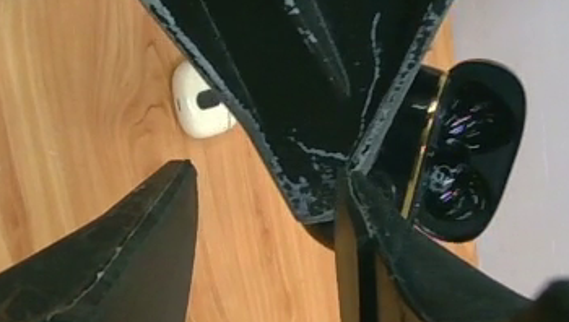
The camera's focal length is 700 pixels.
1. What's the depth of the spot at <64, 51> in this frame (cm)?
About 41.5 centimeters.
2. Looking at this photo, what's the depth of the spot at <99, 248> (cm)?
About 10.0 centimeters.
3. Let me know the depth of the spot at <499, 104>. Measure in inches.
About 6.3 inches.
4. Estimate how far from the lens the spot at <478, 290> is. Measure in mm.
About 82 millimeters.
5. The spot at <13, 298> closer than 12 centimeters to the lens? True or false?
True.
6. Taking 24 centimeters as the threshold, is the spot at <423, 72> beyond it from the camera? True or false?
False.
